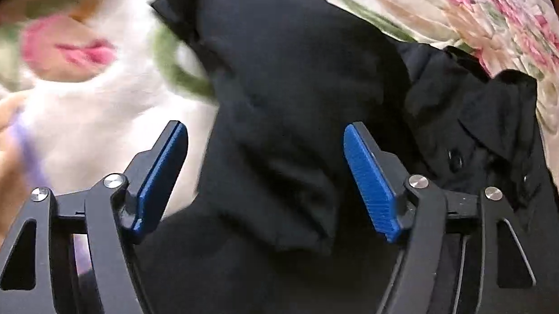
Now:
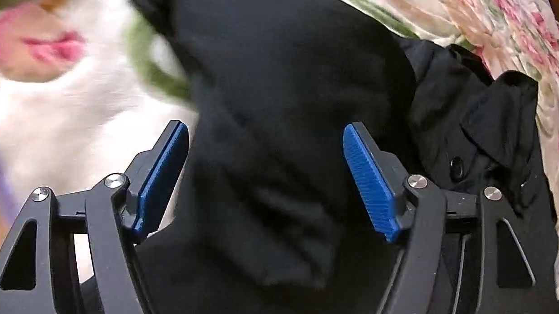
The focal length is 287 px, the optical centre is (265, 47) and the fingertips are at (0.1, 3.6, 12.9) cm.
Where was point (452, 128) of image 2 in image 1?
[449, 123]
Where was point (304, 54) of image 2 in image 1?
[309, 50]
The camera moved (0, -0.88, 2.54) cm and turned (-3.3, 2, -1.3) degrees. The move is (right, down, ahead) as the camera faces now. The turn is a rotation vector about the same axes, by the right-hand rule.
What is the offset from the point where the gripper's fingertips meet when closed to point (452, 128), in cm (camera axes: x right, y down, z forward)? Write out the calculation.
Match in image 1: (449, 123)
Lens distortion: large, but it has little effect on this depth
Corrected for the turn = (449, 123) rotated by (3.3, -2, 1.3) degrees = (431, 108)
Parallax in x = 431 - 452 = -21 px
Pixels from centre = 431 - 265 = 166 px
Depth = (focal length · move right - pixels from centre · move ahead) / parallax = (287 · 0 - 166 · 2.54) / (-21) = (0 - 421.64) / (-21) = -421.64 / (-21) = 20.1 cm
Right of the camera ≈ 16.1 cm
Down from the camera ≈ 6.9 cm
From the fingertips = (right, down, depth) - fingertips = (16.1, 6.9, 20.1) - (0.1, 3.6, 12.9) = (16.0, 3.3, 7.2) cm
Between the fingers? no
